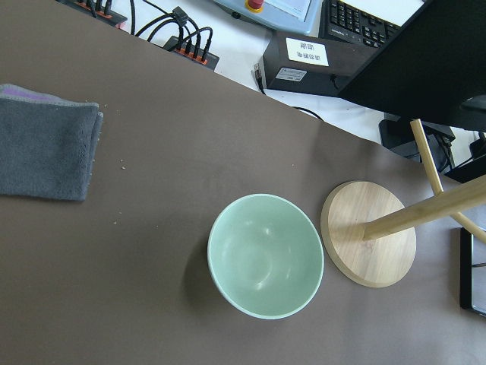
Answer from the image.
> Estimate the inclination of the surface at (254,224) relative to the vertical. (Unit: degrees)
46
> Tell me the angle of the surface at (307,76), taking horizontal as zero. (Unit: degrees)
86
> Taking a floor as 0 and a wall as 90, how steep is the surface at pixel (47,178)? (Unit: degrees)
4
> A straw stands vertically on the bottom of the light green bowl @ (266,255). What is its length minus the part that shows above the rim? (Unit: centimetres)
4.5
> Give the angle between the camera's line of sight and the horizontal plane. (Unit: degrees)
62
